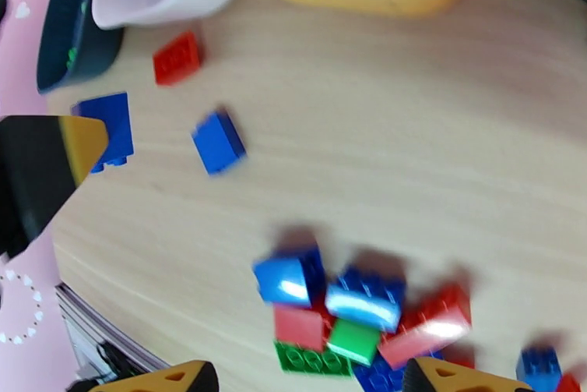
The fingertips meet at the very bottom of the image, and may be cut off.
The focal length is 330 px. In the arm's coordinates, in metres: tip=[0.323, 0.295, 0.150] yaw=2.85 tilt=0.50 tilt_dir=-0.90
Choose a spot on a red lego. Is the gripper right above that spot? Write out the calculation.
Red lego: at (441, 320)
Spot straight below the gripper: (395, 249)
Offset right in the image ≈ 0.038 m
Offset up in the image ≈ -0.035 m
Image right, in the arm's axes = (cos(yaw), sin(yaw)) = (cos(2.85), sin(2.85)) = (-0.958, 0.287)
Image up, in the arm's axes = (-sin(yaw), cos(yaw)) = (-0.287, -0.958)
Move = offset right · image right + offset up · image up = 0.038 · (-0.958, 0.287) + (-0.035) · (-0.287, -0.958) = (-0.026, 0.044) m
Goal = tip + move = (0.323, 0.295) + (-0.026, 0.044) = (0.297, 0.339) m
Length of the move = √((-0.026)² + 0.044²) = 0.051 m
Lined up (within 0.02 m)? 0.051 ≥ 0.02, so no
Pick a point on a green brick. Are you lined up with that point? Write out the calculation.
Green brick: at (296, 360)
Spot straight below the gripper: (395, 249)
Offset right in the image ≈ -0.068 m
Offset up in the image ≈ -0.100 m
Image right, in the arm's axes = (cos(yaw), sin(yaw)) = (cos(2.85), sin(2.85)) = (-0.958, 0.287)
Image up, in the arm's axes = (-sin(yaw), cos(yaw)) = (-0.287, -0.958)
Move = offset right · image right + offset up · image up = -0.068 · (-0.958, 0.287) + (-0.100) · (-0.287, -0.958) = (0.094, 0.076) m
Goal = tip + move = (0.323, 0.295) + (0.094, 0.076) = (0.417, 0.371) m
Length of the move = √(0.094² + 0.076²) = 0.121 m
Lined up (within 0.02 m)? 0.121 ≥ 0.02, so no
